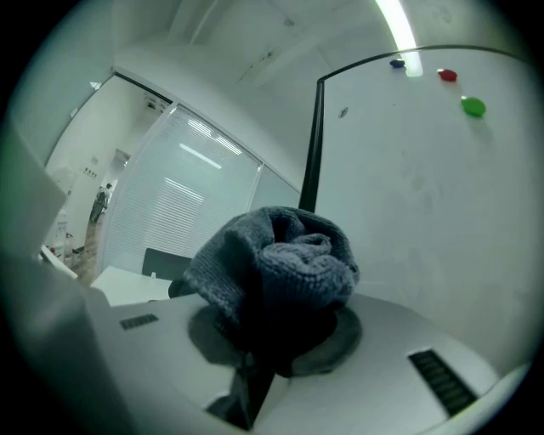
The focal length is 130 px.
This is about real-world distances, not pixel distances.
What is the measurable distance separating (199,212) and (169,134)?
33.29 inches

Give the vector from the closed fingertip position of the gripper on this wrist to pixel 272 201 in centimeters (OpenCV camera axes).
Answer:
(-4.5, -27.6, 176.4)

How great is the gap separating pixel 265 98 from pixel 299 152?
44.75 inches

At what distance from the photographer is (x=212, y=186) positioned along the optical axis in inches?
50.20

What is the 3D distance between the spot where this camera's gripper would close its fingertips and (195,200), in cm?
133.3

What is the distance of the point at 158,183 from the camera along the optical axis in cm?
89.6

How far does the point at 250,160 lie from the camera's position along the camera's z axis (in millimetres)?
1591

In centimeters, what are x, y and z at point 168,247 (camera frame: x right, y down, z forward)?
(-98.9, 28.4, 96.5)

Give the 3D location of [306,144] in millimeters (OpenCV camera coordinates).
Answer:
(643, -1525, 2462)

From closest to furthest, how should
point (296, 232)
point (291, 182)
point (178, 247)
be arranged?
point (296, 232) → point (178, 247) → point (291, 182)

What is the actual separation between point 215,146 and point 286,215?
157.2 centimetres

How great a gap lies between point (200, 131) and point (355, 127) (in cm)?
157.0

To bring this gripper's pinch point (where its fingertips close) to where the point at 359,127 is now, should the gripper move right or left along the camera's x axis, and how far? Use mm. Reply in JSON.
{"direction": "right", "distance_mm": 114}

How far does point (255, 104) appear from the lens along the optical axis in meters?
1.571

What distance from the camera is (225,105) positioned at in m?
1.270

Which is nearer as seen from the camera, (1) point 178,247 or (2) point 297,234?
(2) point 297,234

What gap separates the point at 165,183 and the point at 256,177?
3.489 feet

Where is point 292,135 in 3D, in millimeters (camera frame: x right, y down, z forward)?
(316, -1529, 2158)

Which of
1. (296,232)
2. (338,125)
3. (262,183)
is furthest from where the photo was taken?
(262,183)

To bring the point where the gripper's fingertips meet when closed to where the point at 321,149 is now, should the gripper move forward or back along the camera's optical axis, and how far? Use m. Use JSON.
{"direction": "forward", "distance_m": 0.041}

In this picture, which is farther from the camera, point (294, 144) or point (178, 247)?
point (294, 144)

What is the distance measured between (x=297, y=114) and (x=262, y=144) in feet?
3.811

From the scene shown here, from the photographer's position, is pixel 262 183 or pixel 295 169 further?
pixel 295 169

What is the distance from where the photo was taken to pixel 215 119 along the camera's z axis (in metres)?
1.207

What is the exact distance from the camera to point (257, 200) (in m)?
1.679

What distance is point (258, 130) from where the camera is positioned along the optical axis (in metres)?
1.645

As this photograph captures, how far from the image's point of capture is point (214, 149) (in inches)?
49.39
